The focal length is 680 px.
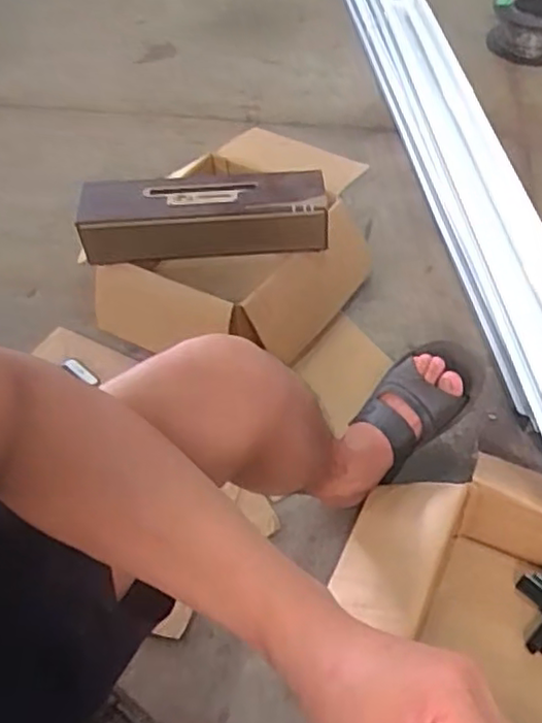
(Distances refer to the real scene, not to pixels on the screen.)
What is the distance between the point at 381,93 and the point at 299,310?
0.870m

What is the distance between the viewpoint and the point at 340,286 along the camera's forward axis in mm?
1155

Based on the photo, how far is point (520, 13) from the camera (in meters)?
1.729

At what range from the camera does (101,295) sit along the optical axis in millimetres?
1231

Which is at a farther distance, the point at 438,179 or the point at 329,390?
the point at 438,179

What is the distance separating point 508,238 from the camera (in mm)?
1238

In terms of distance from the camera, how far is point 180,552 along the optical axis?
1.302ft

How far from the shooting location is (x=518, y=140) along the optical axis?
60.64 inches

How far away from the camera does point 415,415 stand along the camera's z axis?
856 mm

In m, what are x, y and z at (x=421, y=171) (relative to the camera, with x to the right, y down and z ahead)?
(0.334, -0.420, 1.479)

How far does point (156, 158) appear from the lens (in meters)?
1.727

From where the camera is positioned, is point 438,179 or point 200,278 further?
point 438,179

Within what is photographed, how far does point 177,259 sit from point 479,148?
74.3 centimetres

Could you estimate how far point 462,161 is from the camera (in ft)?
4.778

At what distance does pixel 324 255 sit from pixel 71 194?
726 millimetres

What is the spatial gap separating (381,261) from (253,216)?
31.2cm

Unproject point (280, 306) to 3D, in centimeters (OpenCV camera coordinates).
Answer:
(1.8, -9.2, 114.1)

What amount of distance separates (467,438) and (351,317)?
0.326m

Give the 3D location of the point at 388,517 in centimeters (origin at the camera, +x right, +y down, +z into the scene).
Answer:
(14.6, 19.1, 82.9)

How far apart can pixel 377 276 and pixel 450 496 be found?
554 mm

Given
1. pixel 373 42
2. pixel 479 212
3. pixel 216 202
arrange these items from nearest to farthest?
pixel 216 202
pixel 479 212
pixel 373 42

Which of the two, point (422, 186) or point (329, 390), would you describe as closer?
point (329, 390)

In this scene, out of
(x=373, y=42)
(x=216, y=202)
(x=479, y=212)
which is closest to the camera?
(x=216, y=202)
